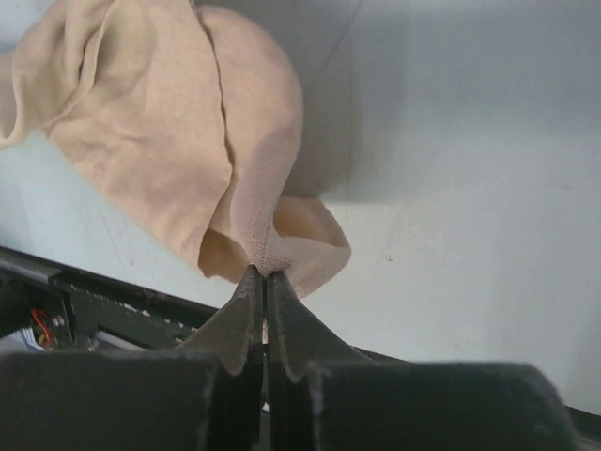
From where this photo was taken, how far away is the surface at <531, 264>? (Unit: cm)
22.0 cm

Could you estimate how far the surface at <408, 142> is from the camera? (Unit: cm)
23.1 cm

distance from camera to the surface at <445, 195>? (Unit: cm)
23.0 cm

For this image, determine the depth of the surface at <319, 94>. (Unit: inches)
9.7 in

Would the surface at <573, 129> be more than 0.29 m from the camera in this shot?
no

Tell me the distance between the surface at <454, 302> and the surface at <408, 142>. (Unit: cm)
9.7 cm

